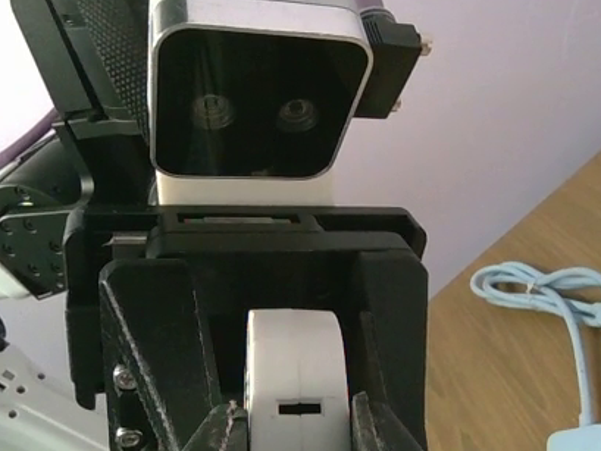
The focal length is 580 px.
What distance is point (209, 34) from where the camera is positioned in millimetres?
109

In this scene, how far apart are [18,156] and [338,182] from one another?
0.439 meters

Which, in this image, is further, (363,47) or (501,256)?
(501,256)

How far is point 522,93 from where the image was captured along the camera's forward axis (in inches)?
25.99

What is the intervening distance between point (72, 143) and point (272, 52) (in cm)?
14.0

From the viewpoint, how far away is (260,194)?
162 mm

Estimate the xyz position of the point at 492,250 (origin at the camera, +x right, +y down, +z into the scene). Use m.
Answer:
(0.220, 0.029, 0.656)

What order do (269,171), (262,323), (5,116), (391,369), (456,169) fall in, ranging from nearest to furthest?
(262,323) < (391,369) < (269,171) < (5,116) < (456,169)

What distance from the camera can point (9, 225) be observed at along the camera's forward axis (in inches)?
10.05

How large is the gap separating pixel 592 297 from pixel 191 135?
1.444ft

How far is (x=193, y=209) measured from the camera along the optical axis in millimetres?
160

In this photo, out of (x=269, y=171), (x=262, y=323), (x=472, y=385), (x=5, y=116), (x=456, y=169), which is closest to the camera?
(x=262, y=323)

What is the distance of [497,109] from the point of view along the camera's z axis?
2.181ft

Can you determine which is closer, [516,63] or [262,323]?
[262,323]

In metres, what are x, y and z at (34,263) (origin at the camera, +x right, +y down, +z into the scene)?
(-0.124, 0.018, 0.266)

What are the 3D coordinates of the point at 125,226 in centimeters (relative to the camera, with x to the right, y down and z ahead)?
(-4.7, 0.0, 15.5)

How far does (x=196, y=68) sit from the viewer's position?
117 mm

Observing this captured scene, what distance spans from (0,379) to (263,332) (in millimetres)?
386

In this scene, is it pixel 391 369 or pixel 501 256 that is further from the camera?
pixel 501 256

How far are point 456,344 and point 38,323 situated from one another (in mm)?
520

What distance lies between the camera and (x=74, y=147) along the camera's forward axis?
0.226 m

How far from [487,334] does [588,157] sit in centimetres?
28.1

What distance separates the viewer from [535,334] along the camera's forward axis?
1.671ft
